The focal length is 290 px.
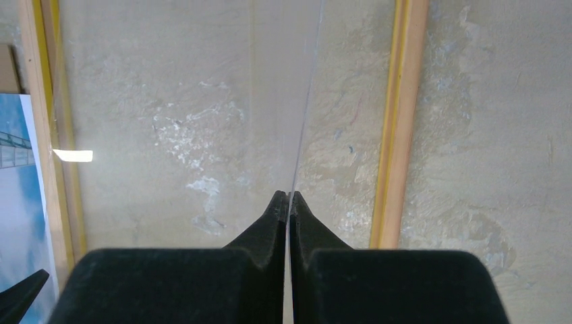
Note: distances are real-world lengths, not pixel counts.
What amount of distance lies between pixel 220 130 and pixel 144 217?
12.3 cm

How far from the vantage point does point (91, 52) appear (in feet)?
0.872

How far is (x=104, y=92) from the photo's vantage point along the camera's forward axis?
27.3 centimetres

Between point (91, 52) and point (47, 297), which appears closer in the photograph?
point (91, 52)

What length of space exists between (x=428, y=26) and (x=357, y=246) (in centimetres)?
19.8

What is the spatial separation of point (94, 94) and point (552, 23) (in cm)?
39.0

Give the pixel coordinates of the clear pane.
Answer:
(202,88)

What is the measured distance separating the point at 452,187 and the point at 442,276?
25.5 centimetres

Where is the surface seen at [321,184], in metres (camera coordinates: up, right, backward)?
(-0.016, 0.027, -0.268)

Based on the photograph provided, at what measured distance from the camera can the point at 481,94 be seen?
236mm

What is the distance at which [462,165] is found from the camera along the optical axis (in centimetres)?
25.0

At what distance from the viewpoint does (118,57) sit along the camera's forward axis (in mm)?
264

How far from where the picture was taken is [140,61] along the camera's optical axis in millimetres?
263

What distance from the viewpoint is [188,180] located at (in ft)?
0.924

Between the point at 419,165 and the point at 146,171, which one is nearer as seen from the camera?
the point at 419,165

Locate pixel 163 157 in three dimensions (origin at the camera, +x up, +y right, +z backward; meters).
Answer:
(0.009, -0.123, -0.280)

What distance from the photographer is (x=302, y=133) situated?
260 millimetres
